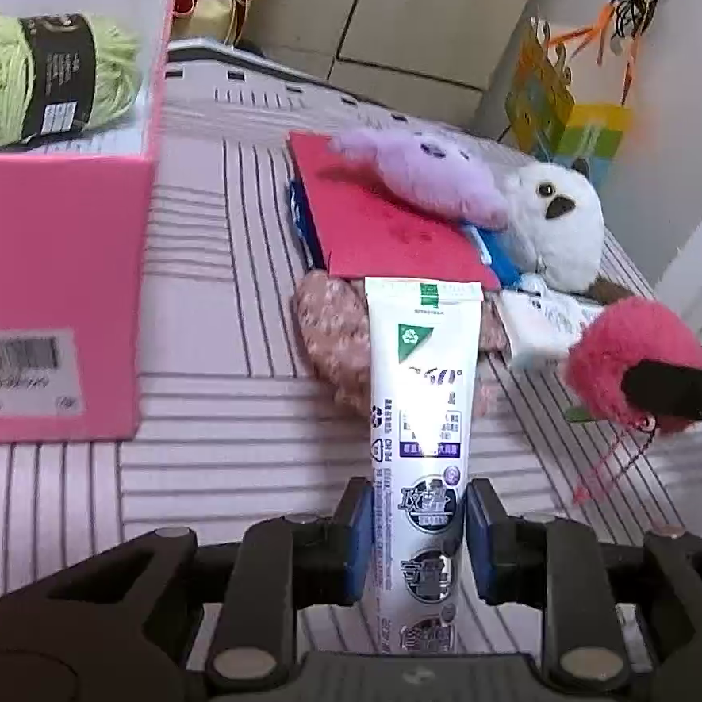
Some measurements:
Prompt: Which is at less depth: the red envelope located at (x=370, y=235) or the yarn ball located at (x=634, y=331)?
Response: the yarn ball

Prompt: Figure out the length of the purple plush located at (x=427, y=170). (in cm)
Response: 9.4 centimetres

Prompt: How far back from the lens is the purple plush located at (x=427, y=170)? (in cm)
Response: 30.9 centimetres

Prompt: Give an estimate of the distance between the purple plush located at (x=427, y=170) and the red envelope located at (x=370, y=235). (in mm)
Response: 51 millimetres

